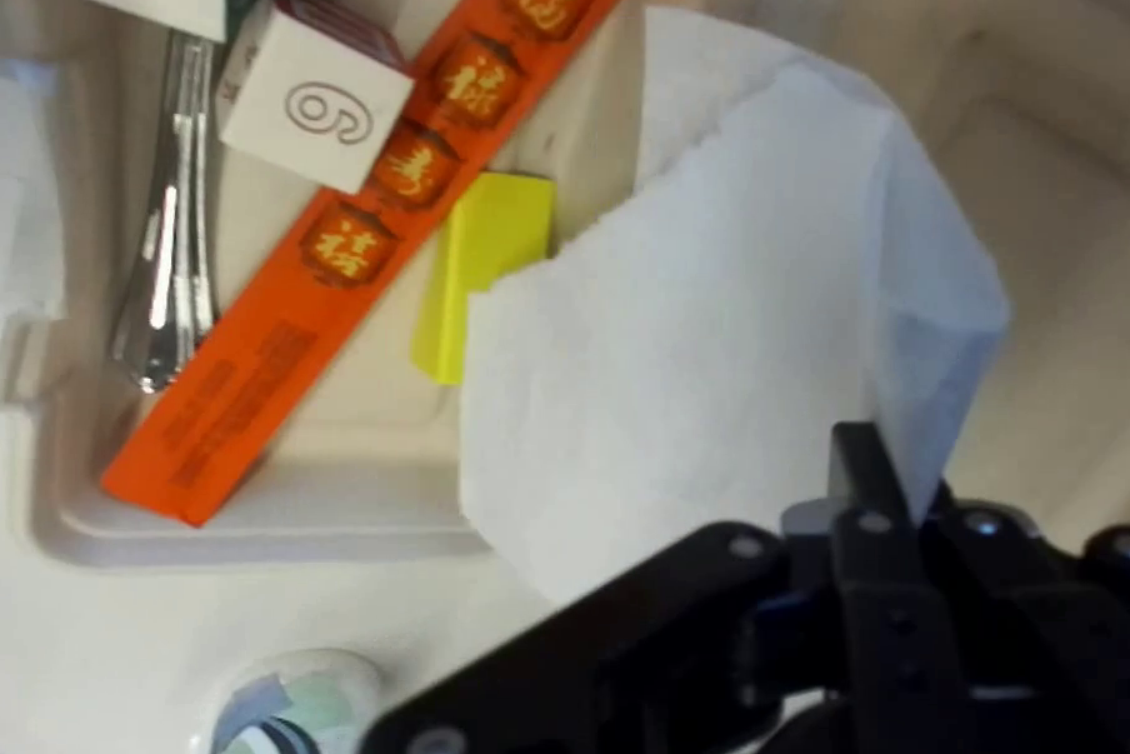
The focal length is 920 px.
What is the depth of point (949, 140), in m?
0.243
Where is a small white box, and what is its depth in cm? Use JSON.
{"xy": [316, 84], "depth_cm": 18.9}
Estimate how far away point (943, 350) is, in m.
0.154
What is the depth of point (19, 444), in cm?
21.6
